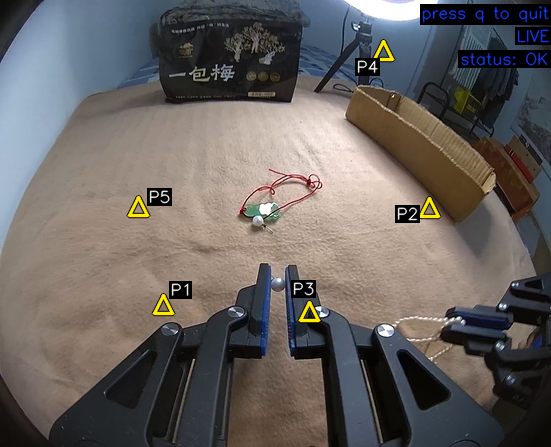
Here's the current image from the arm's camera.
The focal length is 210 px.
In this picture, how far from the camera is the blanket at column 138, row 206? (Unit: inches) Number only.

6.6

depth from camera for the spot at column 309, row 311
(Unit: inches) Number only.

3.2

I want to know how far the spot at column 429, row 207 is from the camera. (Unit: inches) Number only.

8.6

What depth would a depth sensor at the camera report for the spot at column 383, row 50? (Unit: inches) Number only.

49.3

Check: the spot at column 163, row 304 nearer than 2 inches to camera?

nope

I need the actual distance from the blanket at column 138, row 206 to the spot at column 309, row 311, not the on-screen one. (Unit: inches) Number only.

6.8

